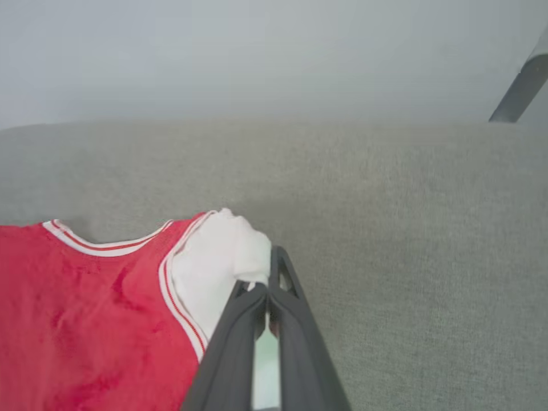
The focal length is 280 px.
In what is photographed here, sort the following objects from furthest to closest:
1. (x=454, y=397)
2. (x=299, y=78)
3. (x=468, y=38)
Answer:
(x=299, y=78) → (x=468, y=38) → (x=454, y=397)

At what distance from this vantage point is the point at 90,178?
37.4 cm

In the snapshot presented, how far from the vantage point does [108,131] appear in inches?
16.50

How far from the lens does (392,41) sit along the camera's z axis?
0.374 m

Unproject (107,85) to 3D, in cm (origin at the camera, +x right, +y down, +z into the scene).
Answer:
(-32.1, -23.1, 52.4)

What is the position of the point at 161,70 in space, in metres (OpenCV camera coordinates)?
(-0.193, -0.232, 0.473)

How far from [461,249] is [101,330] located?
32.3 centimetres

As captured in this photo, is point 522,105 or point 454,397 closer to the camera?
point 454,397

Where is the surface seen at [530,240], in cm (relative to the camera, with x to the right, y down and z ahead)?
(21.3, 2.9, 23.4)

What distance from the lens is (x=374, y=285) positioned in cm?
23.9

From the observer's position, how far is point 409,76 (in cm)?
41.9

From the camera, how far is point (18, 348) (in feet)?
0.795

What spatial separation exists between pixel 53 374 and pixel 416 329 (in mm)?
307

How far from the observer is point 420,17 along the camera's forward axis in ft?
1.109

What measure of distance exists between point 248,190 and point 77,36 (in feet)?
1.322

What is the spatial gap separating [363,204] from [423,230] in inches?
2.21

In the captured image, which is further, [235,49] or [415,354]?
[235,49]

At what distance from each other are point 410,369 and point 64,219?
41.0 centimetres

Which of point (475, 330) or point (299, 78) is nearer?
point (475, 330)

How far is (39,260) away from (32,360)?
9.9cm

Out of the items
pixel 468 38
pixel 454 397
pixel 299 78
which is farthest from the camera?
pixel 299 78

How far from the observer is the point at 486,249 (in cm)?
23.6

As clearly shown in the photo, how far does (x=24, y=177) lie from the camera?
42.0 cm
